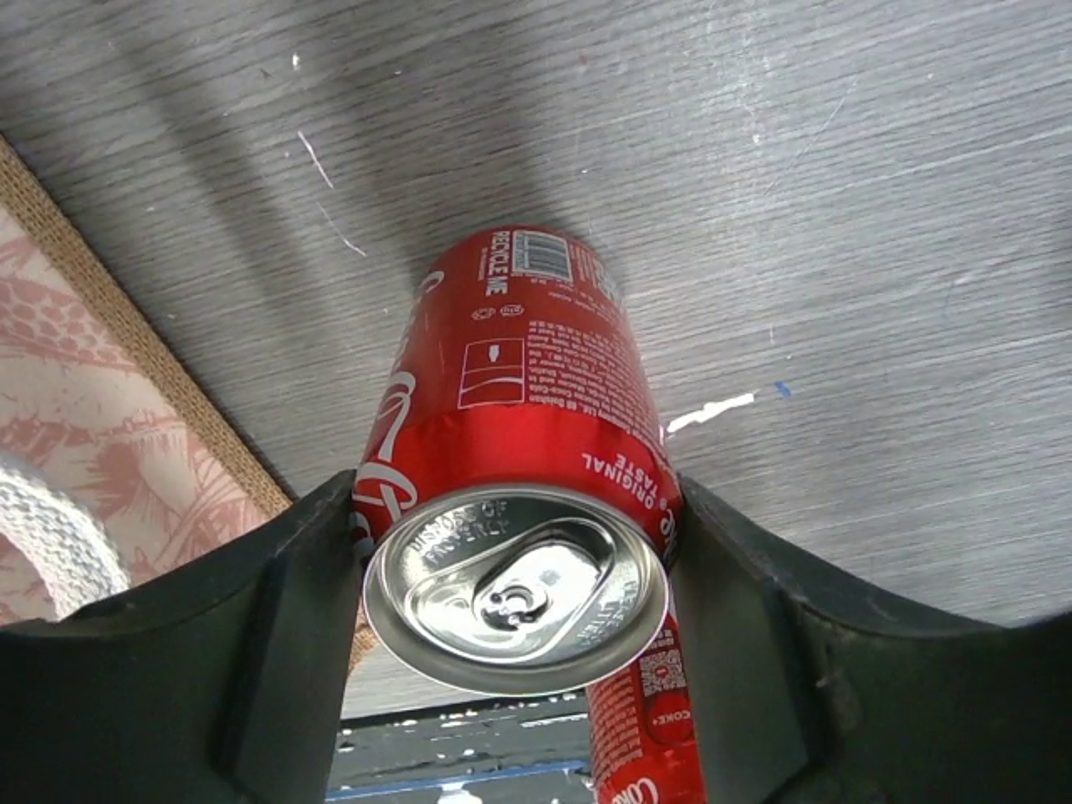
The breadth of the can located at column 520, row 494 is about 5.9cm.
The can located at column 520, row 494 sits 10.8cm from the camera.
